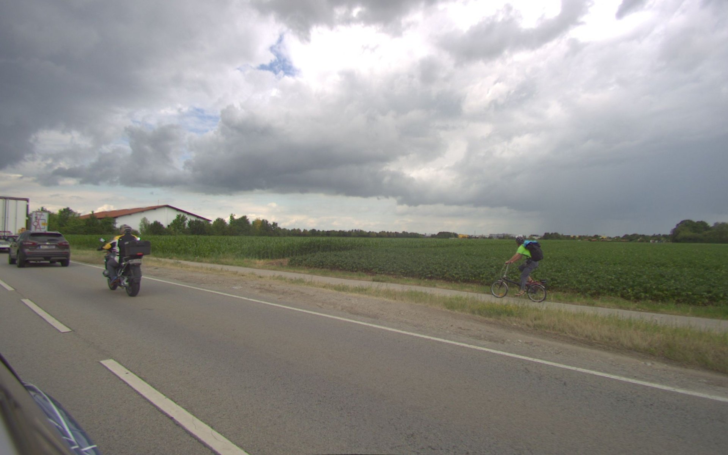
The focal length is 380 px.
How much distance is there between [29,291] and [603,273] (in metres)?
16.4

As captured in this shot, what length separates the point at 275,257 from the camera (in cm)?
2635

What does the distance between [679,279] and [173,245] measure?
30372 mm

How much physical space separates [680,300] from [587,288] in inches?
81.9

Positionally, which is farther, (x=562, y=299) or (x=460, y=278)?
(x=460, y=278)

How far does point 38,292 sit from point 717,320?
1567 cm

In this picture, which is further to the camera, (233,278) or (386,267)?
(386,267)

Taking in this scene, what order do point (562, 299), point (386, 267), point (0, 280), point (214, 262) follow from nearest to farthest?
point (562, 299), point (0, 280), point (386, 267), point (214, 262)

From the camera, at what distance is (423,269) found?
49.4 feet

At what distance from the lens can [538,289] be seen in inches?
403

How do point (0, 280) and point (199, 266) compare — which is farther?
point (199, 266)

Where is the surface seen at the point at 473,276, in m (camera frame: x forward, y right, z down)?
(13.79, 4.19, 1.79)

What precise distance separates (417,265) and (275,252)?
43.1 feet

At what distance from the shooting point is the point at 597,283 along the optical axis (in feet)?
37.3

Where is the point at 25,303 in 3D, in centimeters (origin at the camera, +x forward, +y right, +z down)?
(786, -691, 156)

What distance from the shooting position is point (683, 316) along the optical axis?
8594 millimetres

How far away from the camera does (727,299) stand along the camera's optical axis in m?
9.40

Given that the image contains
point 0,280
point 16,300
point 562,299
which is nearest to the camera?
point 16,300

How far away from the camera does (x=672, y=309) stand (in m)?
9.22

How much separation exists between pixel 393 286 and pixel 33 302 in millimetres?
9750

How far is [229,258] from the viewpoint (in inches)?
974

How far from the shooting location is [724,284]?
996cm

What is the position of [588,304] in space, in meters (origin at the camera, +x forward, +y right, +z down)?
(10.06, 6.13, 2.01)
